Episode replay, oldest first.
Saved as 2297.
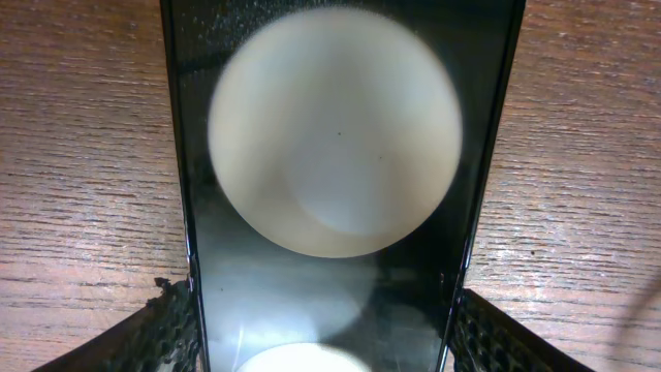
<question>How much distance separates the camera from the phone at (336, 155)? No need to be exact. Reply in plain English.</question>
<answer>From the viewpoint of this photo, the phone at (336, 155) is 79 mm away.</answer>
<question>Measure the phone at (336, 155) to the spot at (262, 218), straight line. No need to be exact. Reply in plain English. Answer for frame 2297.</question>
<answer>A straight line from the phone at (336, 155) to the spot at (262, 218) would be 25 mm long.</answer>
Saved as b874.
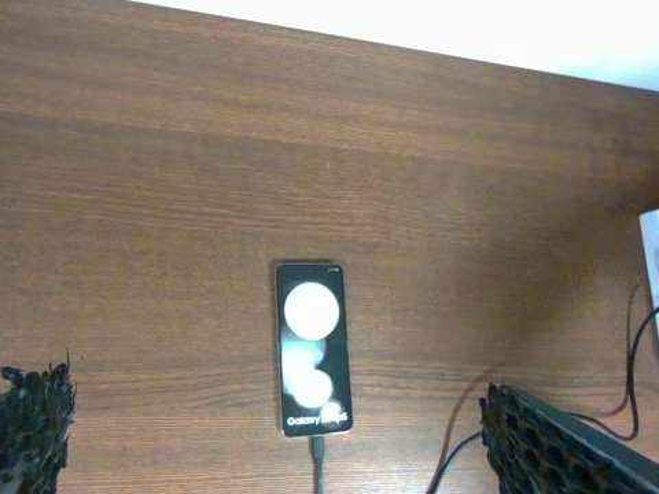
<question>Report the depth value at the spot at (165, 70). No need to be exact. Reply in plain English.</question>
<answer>Seen from the camera, the spot at (165, 70) lies at a depth of 462 mm.</answer>
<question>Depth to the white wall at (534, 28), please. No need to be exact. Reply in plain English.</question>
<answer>The white wall at (534, 28) appears at a camera distance of 554 mm.</answer>
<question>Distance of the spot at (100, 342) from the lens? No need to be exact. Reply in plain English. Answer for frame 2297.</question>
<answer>The spot at (100, 342) is at a depth of 60 mm.</answer>
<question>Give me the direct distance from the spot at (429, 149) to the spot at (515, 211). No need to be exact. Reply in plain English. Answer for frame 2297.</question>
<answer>distance from the spot at (429, 149) to the spot at (515, 211) is roughly 37 mm</answer>
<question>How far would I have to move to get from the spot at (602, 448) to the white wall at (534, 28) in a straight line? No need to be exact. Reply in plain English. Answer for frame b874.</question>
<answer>From the spot at (602, 448) to the white wall at (534, 28) it is 599 mm.</answer>
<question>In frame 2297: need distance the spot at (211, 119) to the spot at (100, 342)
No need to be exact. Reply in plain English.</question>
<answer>Measured point to point, the spot at (211, 119) and the spot at (100, 342) are 49 mm apart.</answer>
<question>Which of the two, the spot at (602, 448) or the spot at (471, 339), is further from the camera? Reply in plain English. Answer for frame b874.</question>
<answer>Looking at the spot at (602, 448) and the spot at (471, 339), the one further back is the spot at (471, 339).</answer>
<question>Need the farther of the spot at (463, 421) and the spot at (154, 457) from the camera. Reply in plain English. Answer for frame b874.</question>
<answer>Seen from the camera, of the spot at (463, 421) and the spot at (154, 457) the further one is the spot at (463, 421).</answer>
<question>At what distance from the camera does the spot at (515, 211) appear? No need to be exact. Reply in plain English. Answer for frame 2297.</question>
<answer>The spot at (515, 211) lies at roughly 95 mm from the camera.</answer>
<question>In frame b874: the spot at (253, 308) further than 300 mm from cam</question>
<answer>Yes.</answer>
